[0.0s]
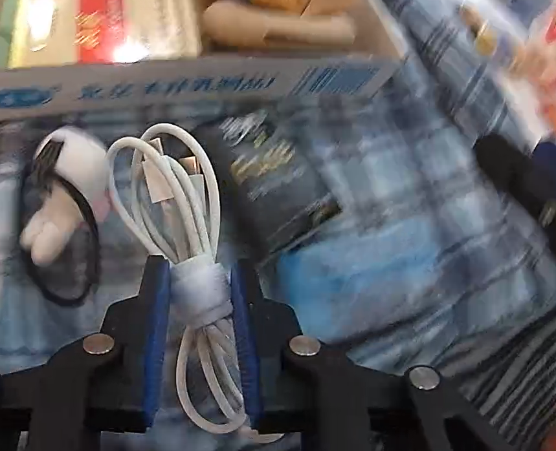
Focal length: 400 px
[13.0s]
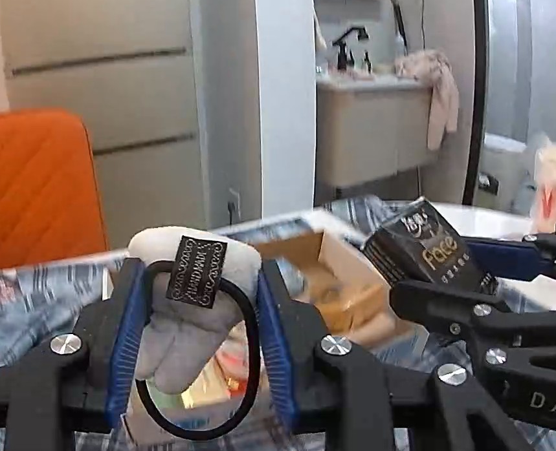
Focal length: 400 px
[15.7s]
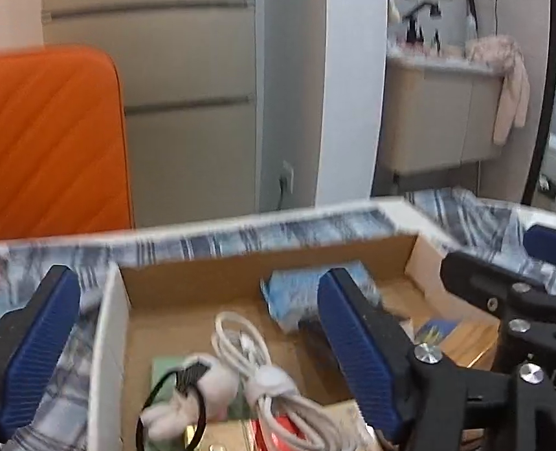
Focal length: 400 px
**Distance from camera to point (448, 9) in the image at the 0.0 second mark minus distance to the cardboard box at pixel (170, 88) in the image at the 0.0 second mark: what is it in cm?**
Depth-wise, point (448, 9) in the image at the 0.0 second mark exceeds the cardboard box at pixel (170, 88) in the image at the 0.0 second mark by 12.1 cm.

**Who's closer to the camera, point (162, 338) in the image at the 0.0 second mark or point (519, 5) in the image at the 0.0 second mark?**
Checking point (162, 338) in the image at the 0.0 second mark against point (519, 5) in the image at the 0.0 second mark, the one with less depth is point (162, 338) in the image at the 0.0 second mark.

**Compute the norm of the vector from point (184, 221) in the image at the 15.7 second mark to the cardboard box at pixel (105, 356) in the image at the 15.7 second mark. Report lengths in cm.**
The direct distance between point (184, 221) in the image at the 15.7 second mark and the cardboard box at pixel (105, 356) in the image at the 15.7 second mark works out to 88.8 cm.

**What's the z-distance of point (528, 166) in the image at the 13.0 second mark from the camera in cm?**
From the look of it, point (528, 166) in the image at the 13.0 second mark is 213.7 cm from the camera.

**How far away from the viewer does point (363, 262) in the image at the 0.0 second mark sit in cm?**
The distance between the lens and point (363, 262) in the image at the 0.0 second mark is 16.5 cm.

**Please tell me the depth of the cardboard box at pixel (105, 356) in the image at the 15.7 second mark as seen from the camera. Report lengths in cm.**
The cardboard box at pixel (105, 356) in the image at the 15.7 second mark has a depth from the camera of 18.4 cm.

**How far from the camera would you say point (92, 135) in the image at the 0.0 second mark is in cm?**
The distance from the camera to point (92, 135) in the image at the 0.0 second mark comes out to 16.3 cm.

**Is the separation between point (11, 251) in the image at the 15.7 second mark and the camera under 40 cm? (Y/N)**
Y

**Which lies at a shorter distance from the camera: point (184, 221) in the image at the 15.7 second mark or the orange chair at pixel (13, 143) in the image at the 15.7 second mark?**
Looking at point (184, 221) in the image at the 15.7 second mark and the orange chair at pixel (13, 143) in the image at the 15.7 second mark, what sits nearer the lens is the orange chair at pixel (13, 143) in the image at the 15.7 second mark.

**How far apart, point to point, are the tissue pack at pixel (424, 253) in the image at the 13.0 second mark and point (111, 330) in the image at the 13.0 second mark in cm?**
The Euclidean distance from the tissue pack at pixel (424, 253) in the image at the 13.0 second mark to point (111, 330) in the image at the 13.0 second mark measures 13.5 cm.

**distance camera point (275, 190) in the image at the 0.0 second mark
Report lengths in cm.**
The estimated depth of point (275, 190) in the image at the 0.0 second mark from the camera is 16.4 cm.

